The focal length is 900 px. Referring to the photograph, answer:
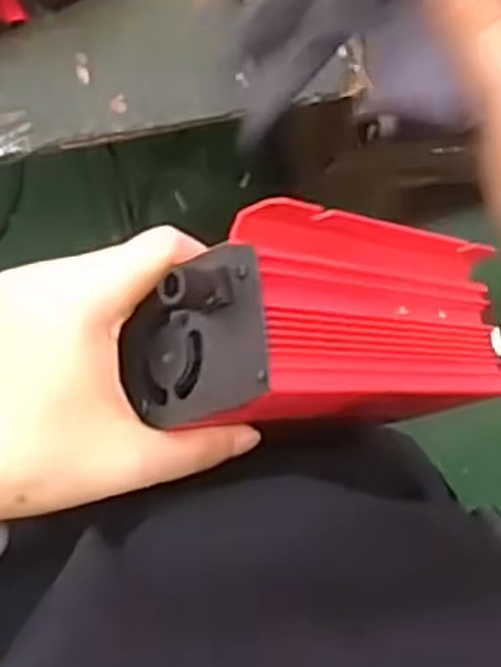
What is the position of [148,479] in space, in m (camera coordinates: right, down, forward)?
(-0.038, 0.053, 0.347)

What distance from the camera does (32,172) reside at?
4.263 feet

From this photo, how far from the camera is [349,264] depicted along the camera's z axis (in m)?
0.366

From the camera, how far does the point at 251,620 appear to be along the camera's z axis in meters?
0.249

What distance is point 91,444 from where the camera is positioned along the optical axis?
33.9 centimetres

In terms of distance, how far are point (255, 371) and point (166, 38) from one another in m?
0.366

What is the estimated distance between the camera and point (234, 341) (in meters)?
0.323

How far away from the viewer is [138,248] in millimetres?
350

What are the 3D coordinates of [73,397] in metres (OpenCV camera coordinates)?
(-0.065, 0.023, 0.337)

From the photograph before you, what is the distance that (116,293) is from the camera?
0.342m

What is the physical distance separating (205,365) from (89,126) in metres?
0.331

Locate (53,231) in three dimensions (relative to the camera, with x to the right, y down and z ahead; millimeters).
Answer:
(-291, -151, 1325)

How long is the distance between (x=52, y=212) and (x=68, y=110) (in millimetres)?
730

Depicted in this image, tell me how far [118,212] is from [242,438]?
3.201 ft

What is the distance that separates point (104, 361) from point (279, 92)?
137 millimetres

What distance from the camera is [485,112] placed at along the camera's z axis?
8.88 inches

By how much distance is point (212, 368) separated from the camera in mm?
330

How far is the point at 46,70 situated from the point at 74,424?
0.349 meters
